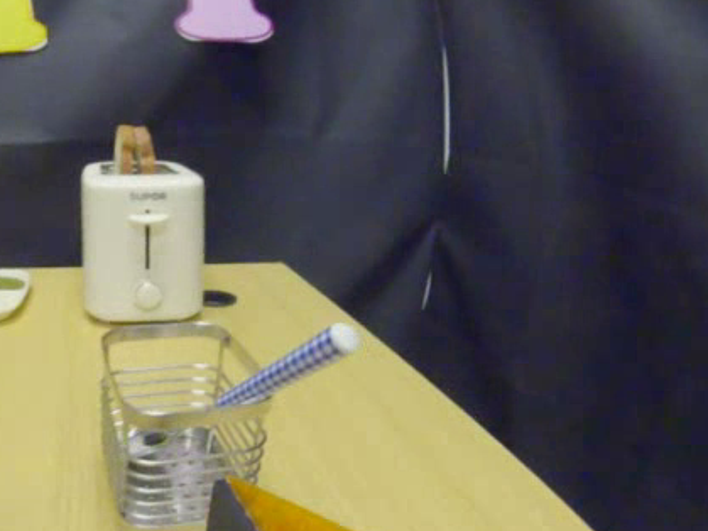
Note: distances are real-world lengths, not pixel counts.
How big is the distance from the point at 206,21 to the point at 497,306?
0.708m

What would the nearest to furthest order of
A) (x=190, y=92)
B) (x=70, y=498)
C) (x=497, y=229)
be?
1. (x=70, y=498)
2. (x=190, y=92)
3. (x=497, y=229)

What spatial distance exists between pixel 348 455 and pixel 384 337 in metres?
0.721

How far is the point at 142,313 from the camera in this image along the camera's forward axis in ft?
1.649

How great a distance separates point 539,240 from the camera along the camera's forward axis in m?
0.849

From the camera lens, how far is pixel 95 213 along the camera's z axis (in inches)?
18.41

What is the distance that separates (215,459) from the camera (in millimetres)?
231

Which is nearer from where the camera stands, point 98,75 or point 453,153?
point 98,75

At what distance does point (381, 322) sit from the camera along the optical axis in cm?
105.5

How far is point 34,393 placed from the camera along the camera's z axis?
34.6cm

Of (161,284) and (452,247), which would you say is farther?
(452,247)

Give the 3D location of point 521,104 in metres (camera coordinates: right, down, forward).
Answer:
(0.312, -0.289, 0.845)

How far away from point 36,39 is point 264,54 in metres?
0.365

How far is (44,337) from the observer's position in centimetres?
44.8

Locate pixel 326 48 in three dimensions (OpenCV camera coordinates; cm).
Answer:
(-1.1, -41.9, 88.1)

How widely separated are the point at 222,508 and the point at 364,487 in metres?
0.206

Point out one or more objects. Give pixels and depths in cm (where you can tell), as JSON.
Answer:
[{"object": "white toaster", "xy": [142, 239], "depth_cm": 47.9}, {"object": "wire basket", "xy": [176, 432]}, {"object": "blue-and-white checked handle", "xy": [289, 366], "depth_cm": 20.5}]

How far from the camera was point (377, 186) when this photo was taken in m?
0.971
